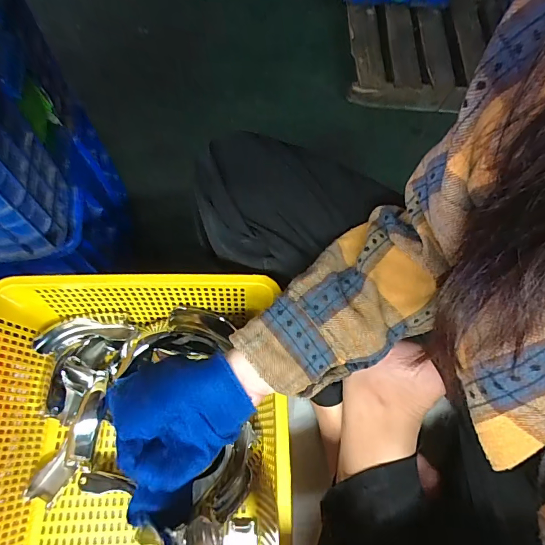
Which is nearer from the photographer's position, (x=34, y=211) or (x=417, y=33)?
(x=34, y=211)

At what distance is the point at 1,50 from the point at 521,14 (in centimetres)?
66.3

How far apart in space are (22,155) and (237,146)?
360 millimetres

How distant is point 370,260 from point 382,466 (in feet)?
0.650

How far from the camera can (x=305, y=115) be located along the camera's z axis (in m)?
1.299

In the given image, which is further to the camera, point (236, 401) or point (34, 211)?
point (34, 211)

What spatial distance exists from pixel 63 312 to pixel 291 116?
3.433 ft

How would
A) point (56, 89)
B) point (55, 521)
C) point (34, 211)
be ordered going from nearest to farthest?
point (55, 521) → point (34, 211) → point (56, 89)

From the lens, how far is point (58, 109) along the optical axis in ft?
2.480

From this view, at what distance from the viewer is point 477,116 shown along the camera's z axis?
0.258m

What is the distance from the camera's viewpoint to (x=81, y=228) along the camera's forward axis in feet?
2.540

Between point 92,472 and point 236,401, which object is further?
point 92,472

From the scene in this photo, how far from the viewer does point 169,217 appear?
55.21 inches

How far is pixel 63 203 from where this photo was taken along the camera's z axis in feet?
2.354

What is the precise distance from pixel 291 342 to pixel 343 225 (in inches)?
6.11

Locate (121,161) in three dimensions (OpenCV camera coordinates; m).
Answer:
(-0.474, -0.347, 1.222)

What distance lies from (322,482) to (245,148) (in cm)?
41.3

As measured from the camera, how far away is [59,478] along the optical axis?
0.438 m

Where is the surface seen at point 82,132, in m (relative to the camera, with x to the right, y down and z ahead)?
(-0.430, -0.317, 0.883)

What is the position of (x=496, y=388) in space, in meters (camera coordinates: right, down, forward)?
(0.146, 0.076, 0.254)

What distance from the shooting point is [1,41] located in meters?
0.574

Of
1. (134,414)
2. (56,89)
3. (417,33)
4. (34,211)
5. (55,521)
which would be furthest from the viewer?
(417,33)

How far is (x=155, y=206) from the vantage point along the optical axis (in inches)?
53.39
